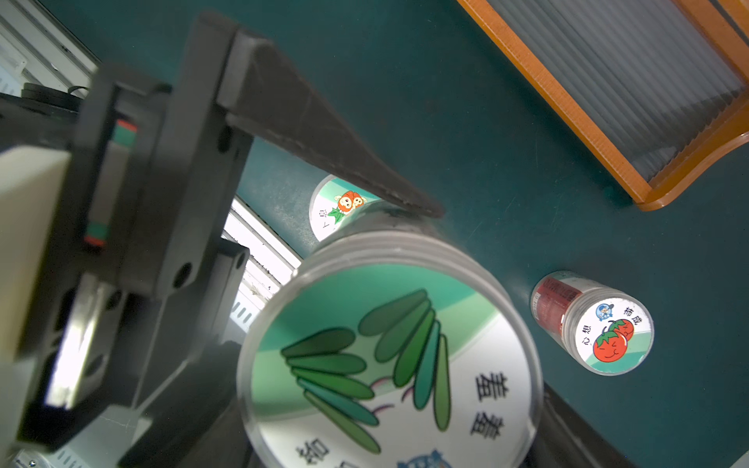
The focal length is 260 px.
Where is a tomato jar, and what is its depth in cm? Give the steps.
Position in the image: (597, 320)
Edge pixels: (573, 357), (607, 287)
Size in the image = sqrt((607 - 573)^2 + (357 - 287)^2) = 78 px
Physical size ≈ 7.8 cm
Depth = focal length * physical size / size in the image = 260 * 7.8 / 78 = 26.0 cm
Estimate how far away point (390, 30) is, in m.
0.339
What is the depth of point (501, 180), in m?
0.348
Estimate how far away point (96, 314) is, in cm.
7.0
